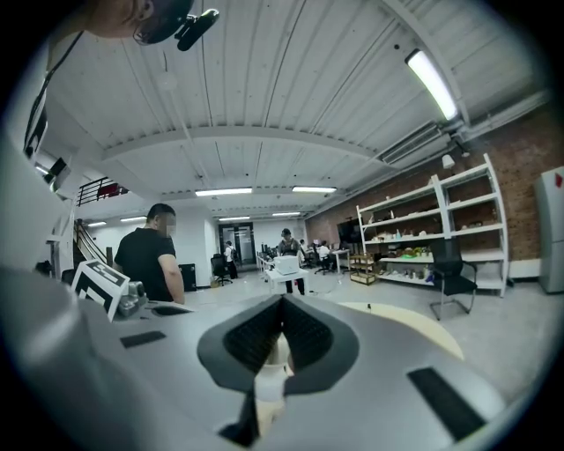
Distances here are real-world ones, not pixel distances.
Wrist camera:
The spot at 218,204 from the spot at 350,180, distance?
About 14ft.

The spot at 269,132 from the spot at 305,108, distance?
About 2ft.

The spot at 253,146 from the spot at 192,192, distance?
About 7ft.

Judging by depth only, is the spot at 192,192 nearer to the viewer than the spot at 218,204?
yes

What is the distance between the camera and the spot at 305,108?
Maybe 4ft.

